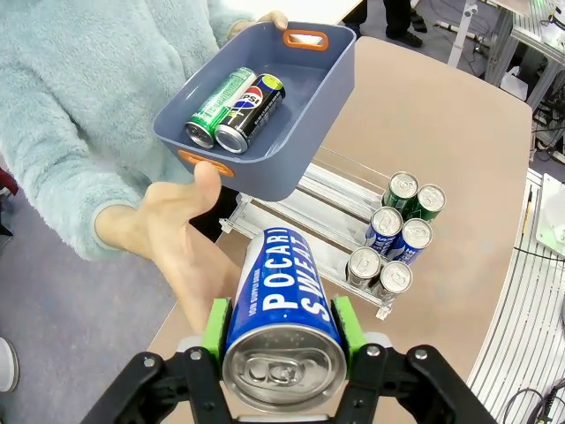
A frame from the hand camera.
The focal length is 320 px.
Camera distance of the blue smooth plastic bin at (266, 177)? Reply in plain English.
It's about 36.6 centimeters away.
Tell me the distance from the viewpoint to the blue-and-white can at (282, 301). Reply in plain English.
12.0 centimeters.
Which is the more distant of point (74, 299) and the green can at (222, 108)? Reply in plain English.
My answer is point (74, 299).
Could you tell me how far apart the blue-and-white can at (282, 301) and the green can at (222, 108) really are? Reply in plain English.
My estimate is 37.9 centimeters.
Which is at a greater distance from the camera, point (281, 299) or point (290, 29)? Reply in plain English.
That would be point (290, 29).
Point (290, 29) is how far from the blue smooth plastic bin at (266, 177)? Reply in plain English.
Roughly 29.3 centimeters in a straight line.
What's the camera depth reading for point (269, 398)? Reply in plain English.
11.1 centimeters or so.
